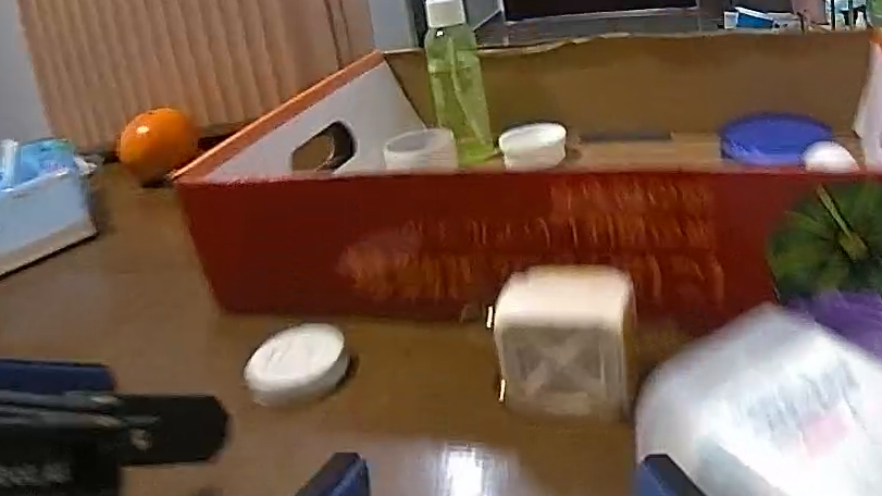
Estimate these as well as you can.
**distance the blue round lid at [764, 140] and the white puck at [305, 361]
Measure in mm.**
279

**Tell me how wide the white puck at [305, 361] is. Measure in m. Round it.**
0.04

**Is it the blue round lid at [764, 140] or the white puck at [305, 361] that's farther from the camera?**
blue round lid

